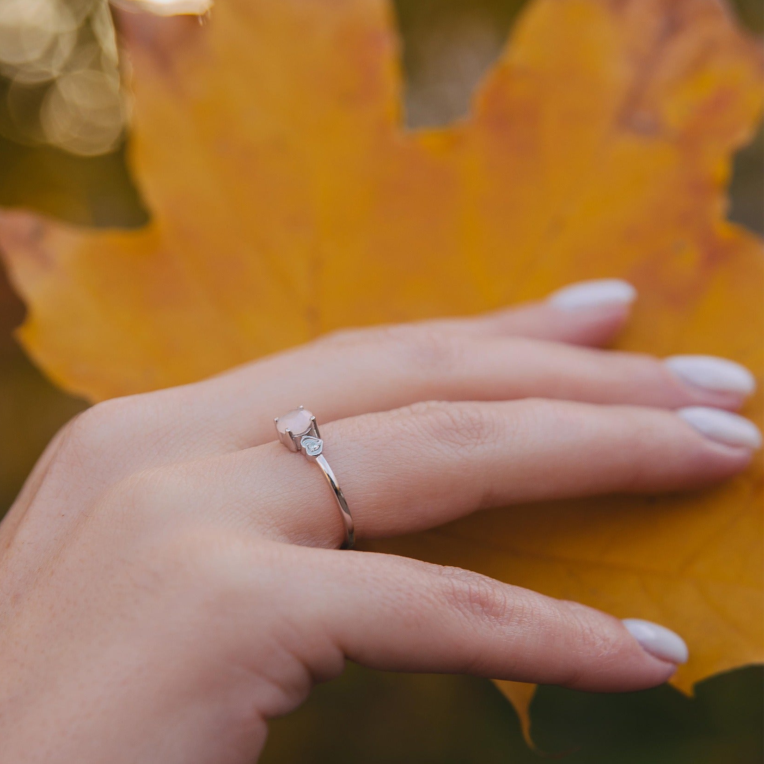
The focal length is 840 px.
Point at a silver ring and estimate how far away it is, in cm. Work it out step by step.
Location: (312, 445)
Endpoints: (290, 412), (352, 545)
Apparent span = √((352 − 290)² + (545 − 412)²) = 147 px
Physical span ≈ 2.1 cm
Distance = focal length × physical span ÷ apparent span = 840 × 2.1 ÷ 147 = 12.0 cm
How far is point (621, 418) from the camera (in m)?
0.129
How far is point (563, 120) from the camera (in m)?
0.137
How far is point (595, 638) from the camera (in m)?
0.115
